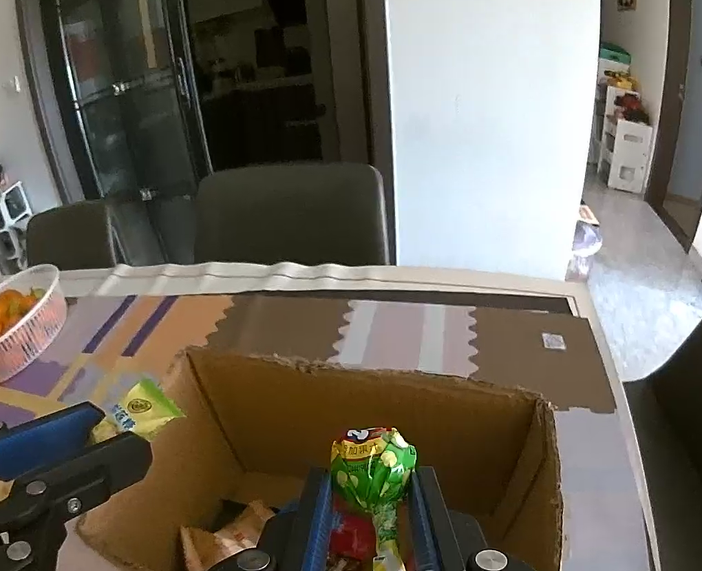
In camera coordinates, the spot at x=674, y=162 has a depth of 2578 millimeters.
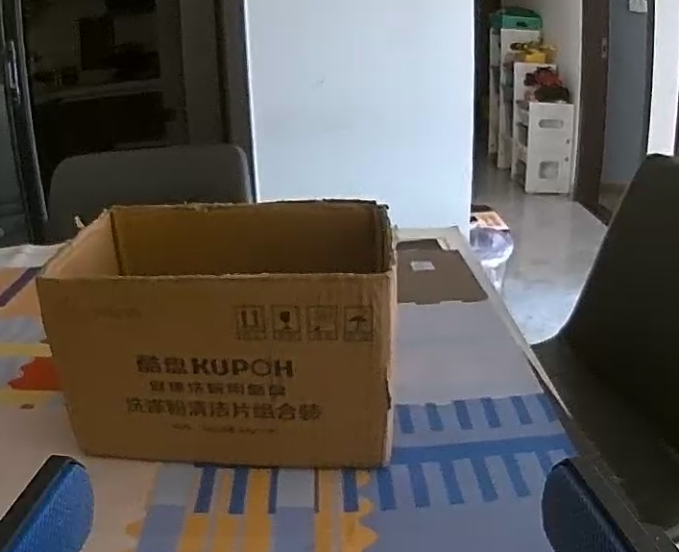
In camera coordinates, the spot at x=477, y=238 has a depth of 2217 millimeters.
